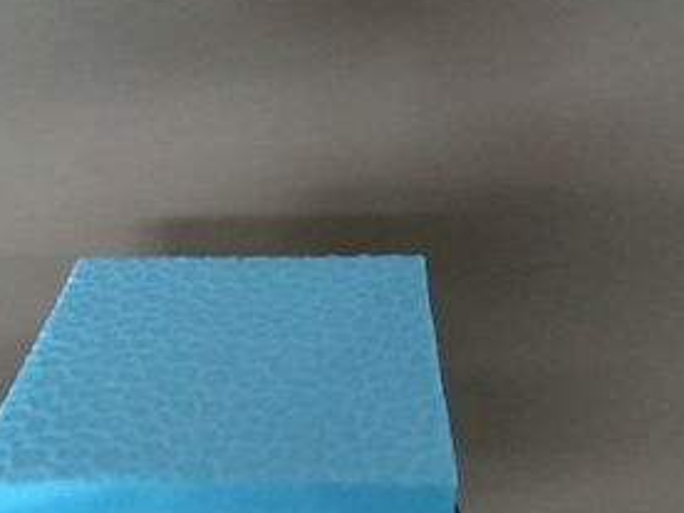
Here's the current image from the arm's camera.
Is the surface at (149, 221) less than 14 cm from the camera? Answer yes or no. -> No.
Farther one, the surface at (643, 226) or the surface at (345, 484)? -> The surface at (643, 226).
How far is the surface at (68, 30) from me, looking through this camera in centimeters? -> 17.8 cm.
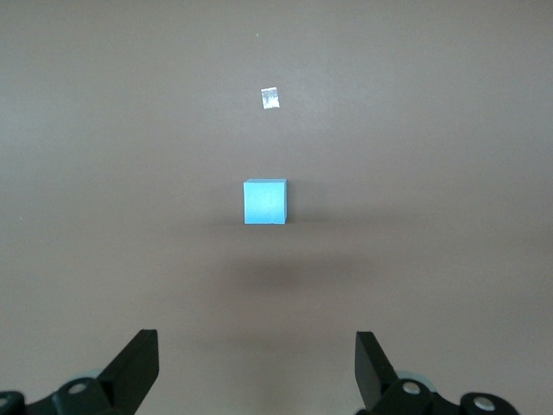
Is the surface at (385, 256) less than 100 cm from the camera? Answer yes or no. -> Yes.
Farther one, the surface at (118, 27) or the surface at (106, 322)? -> The surface at (106, 322).
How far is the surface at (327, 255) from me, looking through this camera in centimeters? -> 56.0 cm.
